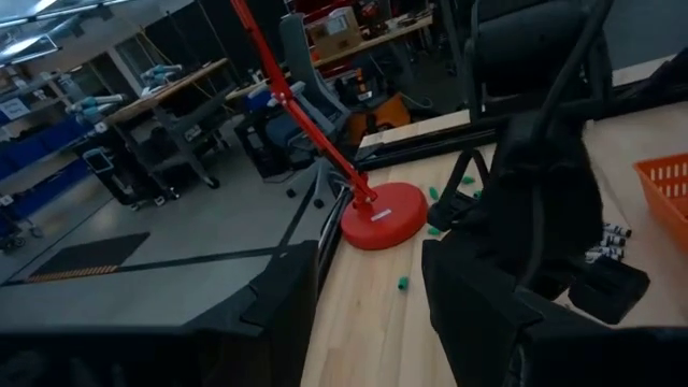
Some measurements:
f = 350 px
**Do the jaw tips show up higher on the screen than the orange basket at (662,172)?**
No.

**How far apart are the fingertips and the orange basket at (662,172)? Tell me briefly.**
44.7 centimetres in a straight line.

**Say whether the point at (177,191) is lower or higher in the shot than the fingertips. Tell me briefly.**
In the shot, the point at (177,191) appears higher than the fingertips.

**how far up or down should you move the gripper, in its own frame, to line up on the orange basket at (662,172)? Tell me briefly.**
Shift 5.2 centimetres down.

